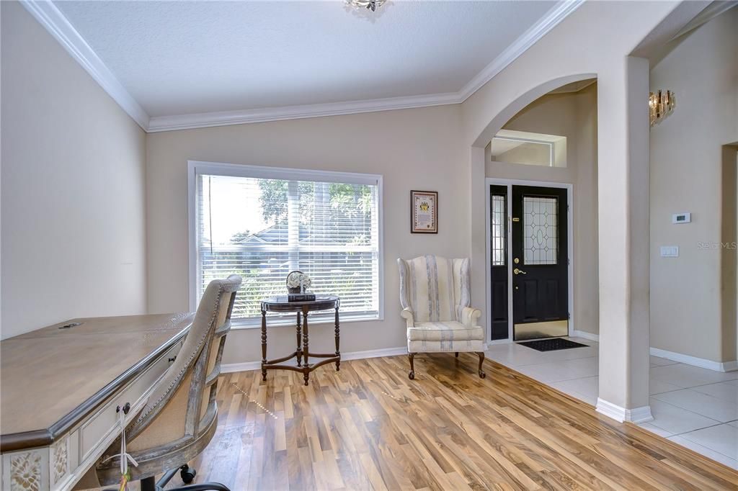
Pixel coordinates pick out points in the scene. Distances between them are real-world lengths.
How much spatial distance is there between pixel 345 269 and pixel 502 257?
2150 millimetres

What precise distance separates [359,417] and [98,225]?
2.22m

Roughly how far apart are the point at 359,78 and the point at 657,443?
11.3 feet

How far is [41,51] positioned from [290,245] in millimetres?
2248

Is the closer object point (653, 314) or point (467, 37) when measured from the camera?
point (467, 37)

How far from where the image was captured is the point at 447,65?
10.6 ft

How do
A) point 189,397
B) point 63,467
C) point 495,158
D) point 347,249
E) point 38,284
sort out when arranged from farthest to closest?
point 495,158
point 347,249
point 38,284
point 189,397
point 63,467

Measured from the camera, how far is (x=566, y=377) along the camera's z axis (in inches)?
123

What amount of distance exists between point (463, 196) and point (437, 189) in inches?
13.8

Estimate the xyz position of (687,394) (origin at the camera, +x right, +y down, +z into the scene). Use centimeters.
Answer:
(257, 120, 271)

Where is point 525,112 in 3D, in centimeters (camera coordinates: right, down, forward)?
(207, -176, 447)

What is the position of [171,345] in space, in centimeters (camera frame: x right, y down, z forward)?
(-96, 49, 164)

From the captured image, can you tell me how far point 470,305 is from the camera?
3623 mm

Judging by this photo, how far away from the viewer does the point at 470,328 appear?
10.6ft

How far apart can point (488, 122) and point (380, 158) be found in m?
1.21

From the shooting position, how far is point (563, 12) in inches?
103

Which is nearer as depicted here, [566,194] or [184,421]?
[184,421]

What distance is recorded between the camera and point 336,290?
371cm

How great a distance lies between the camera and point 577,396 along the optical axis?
8.86 ft

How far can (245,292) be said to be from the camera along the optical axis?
11.2 ft

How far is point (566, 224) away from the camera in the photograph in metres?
4.70

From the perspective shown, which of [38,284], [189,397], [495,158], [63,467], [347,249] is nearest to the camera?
[63,467]
